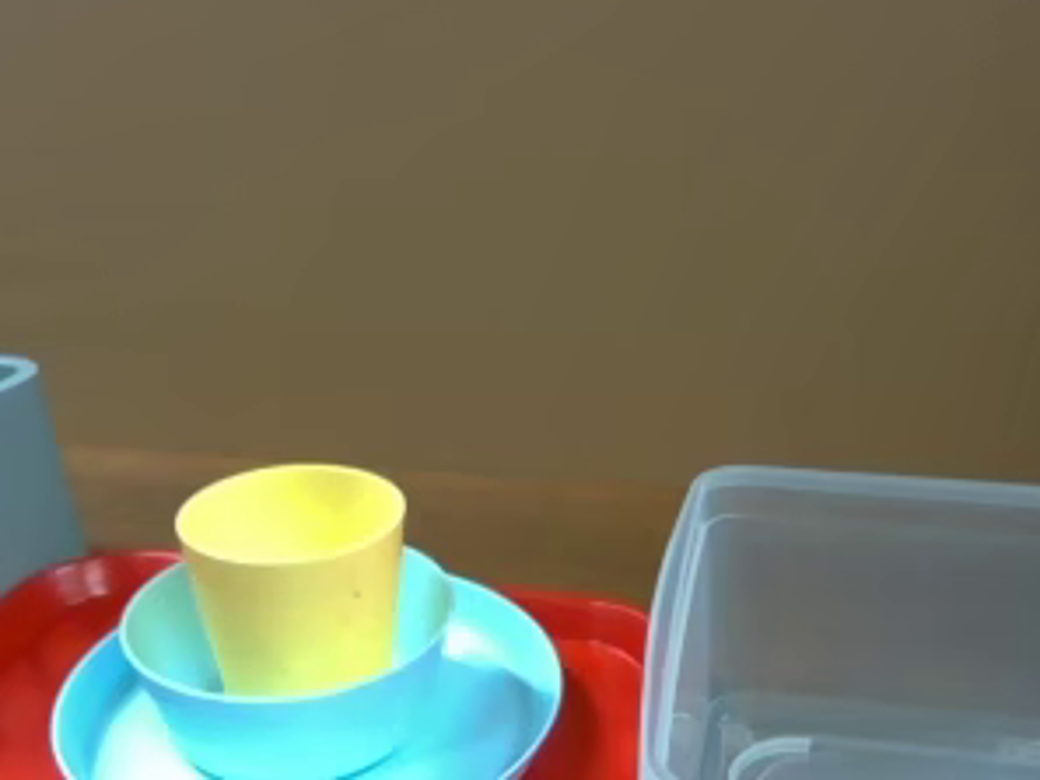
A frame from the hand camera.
To grasp the yellow cup at (288, 529), what opening width is needed? -> 6.5 cm
